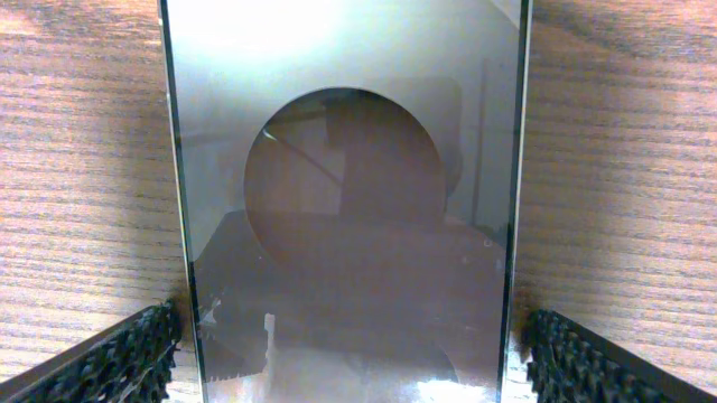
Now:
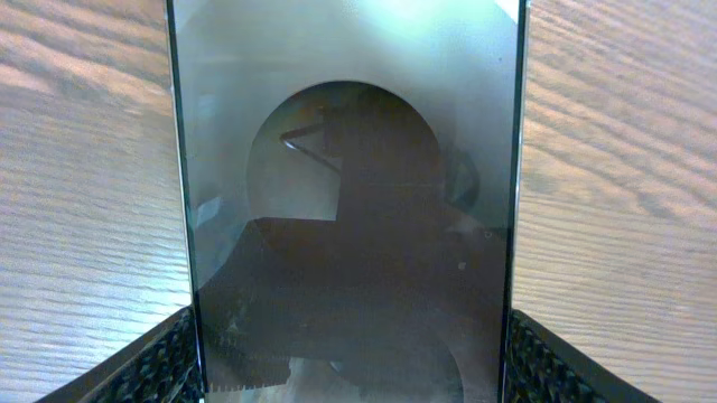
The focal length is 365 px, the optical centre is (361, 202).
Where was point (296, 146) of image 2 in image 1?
moved
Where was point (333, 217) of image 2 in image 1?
moved
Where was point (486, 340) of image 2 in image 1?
moved
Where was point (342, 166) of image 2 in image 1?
moved
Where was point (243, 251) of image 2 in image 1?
moved
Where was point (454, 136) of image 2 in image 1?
moved
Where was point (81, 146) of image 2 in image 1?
[98, 116]
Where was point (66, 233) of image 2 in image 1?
[112, 252]
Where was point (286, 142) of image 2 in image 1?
moved
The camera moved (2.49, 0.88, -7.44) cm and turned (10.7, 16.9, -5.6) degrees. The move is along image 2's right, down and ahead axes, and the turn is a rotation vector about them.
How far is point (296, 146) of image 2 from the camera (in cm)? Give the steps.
In image 1: it moved, so can't triangulate
Depth ~ 8.2 cm
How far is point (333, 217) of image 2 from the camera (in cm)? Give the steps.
In image 1: it moved, so can't triangulate
Depth ~ 8.5 cm
